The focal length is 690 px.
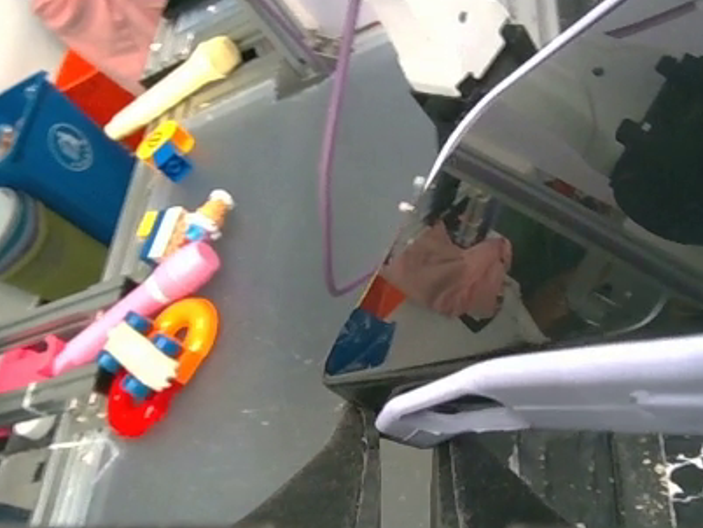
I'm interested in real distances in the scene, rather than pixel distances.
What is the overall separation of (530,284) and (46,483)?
75.5 cm

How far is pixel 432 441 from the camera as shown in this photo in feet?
0.357

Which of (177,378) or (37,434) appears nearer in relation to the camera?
(177,378)

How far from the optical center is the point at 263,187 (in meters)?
0.780

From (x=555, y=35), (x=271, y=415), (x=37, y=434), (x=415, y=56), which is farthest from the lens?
(x=37, y=434)

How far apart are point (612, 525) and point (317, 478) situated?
363 mm

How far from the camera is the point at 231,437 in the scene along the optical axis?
0.609 metres

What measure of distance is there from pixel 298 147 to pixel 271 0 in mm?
164

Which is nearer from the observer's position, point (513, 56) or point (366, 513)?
point (366, 513)

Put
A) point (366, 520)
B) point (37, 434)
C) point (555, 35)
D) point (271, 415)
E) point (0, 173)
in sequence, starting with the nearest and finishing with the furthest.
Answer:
point (366, 520) → point (271, 415) → point (555, 35) → point (37, 434) → point (0, 173)

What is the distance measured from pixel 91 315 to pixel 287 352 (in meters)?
0.288

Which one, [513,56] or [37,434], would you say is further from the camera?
[37,434]

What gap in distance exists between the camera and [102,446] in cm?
70.5

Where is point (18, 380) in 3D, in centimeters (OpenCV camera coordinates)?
(-39.6, 14.0, 84.9)

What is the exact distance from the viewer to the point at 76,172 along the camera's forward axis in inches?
91.79

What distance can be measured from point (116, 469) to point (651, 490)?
1.649ft

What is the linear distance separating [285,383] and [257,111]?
40.0 centimetres

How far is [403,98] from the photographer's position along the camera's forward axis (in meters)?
0.723

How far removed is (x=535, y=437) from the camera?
44.9 centimetres

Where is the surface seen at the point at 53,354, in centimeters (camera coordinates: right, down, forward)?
(-33.4, 10.3, 80.0)

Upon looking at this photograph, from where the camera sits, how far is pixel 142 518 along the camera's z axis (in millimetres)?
619

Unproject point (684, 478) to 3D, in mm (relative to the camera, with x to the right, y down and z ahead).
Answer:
(197, 127, 380)

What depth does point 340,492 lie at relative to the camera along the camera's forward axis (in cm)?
8.8
